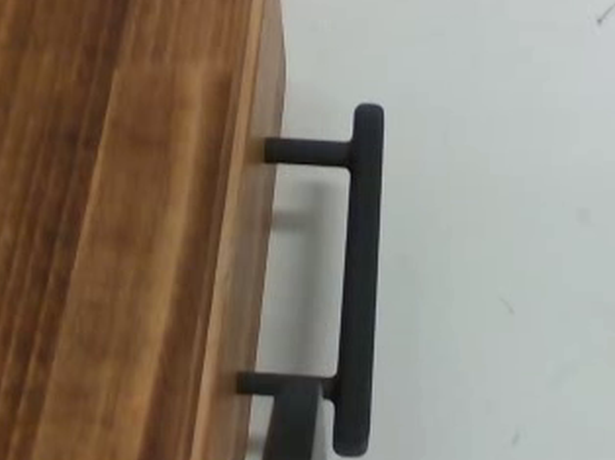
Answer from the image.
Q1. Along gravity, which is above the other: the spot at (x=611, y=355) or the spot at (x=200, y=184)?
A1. the spot at (x=200, y=184)

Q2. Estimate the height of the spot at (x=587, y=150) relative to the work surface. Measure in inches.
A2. ~0.0 in

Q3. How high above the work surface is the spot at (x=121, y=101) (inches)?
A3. ~5.3 in

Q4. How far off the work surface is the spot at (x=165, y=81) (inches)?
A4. ~5.2 in

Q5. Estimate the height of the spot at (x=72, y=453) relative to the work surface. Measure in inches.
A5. ~5.3 in

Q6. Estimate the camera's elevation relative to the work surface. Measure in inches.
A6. ~19.1 in

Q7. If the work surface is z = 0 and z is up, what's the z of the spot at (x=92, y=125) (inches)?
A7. ~5.3 in

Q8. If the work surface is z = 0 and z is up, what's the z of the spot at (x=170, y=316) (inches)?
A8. ~5.2 in

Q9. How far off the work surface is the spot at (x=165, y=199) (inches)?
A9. ~5.2 in

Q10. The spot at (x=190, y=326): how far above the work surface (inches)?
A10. ~5.1 in

